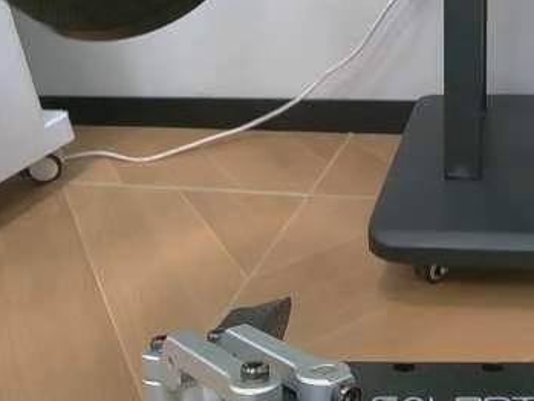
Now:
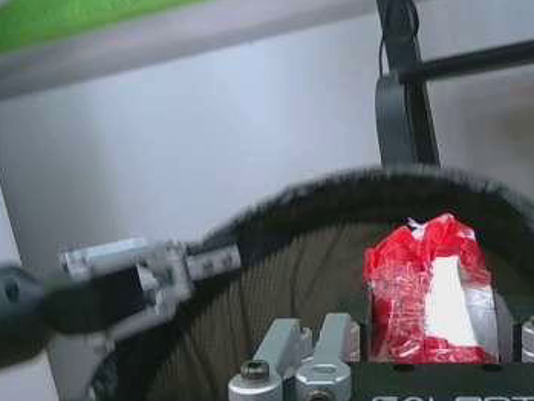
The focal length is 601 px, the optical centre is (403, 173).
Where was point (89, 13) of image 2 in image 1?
out of view
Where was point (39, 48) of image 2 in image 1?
out of view
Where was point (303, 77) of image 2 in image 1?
out of view
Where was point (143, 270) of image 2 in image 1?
out of view
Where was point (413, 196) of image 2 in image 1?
out of view
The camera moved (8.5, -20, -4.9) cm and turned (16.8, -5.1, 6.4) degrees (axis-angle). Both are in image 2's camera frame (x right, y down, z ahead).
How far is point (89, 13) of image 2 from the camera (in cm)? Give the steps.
Same point in image 1: out of view, so can't triangulate
Depth by eye ≈ 107.4 cm
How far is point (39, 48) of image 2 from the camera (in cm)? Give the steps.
Same point in image 1: out of view, so can't triangulate
Depth by eye ≈ 111.3 cm
